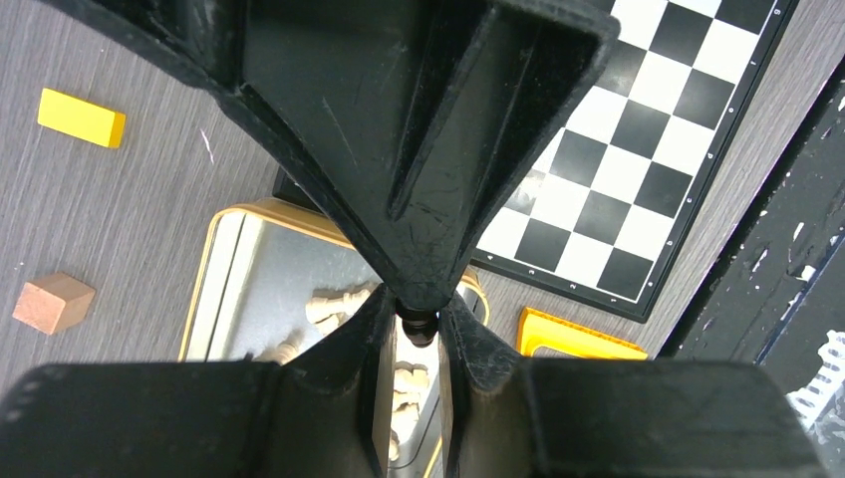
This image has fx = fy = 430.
[request] Which direction and how far sideways to align the fingertips with the board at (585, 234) (centimeters)? Round it.
[reply] 12 to the right
[request] Along the approach axis only, how far from the fingertips to the board (centimeters)? Round it. Number only.
[reply] 11
